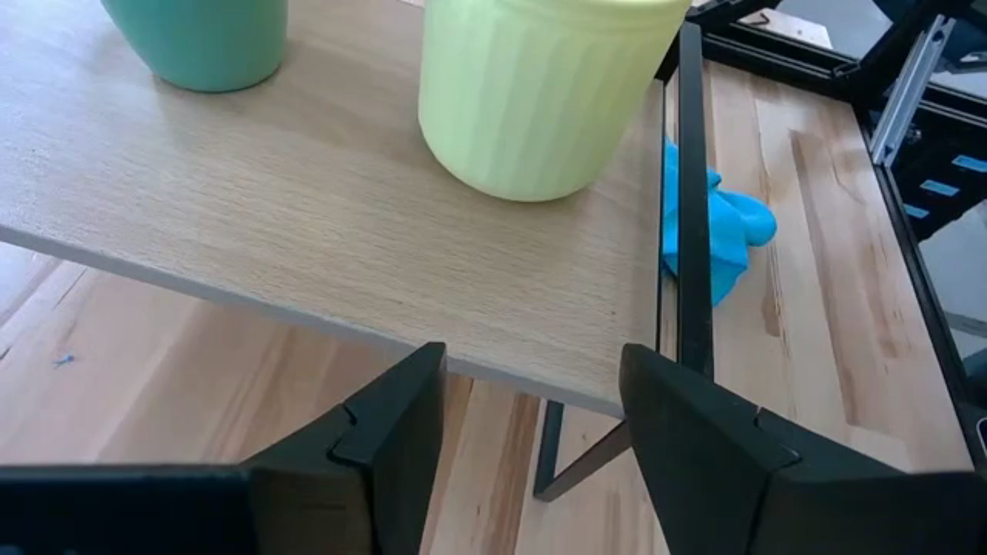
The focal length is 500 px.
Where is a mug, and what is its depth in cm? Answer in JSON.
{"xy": [531, 93], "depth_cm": 15.6}
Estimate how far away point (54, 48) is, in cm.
20.3
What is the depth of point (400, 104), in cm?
22.5
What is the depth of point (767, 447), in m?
0.06
